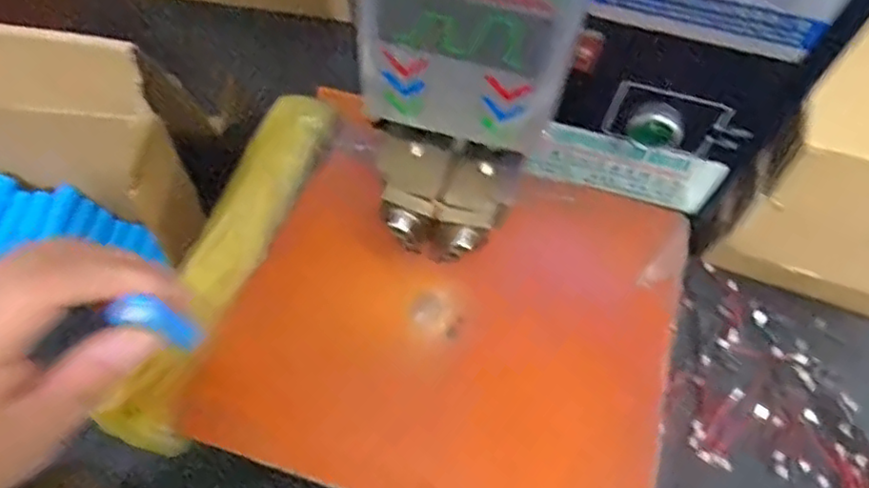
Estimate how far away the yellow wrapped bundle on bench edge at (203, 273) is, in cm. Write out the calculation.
Endpoints: (328, 105), (133, 445)
Actual span ≈ 21.2 cm
Apparent span = √((328 − 133)² + (445 − 105)²) = 392 px
Focal length ≈ 630 px
Distance from the camera = focal length × actual span ÷ apparent span = 630 × 21.2 ÷ 392 = 34.1 cm
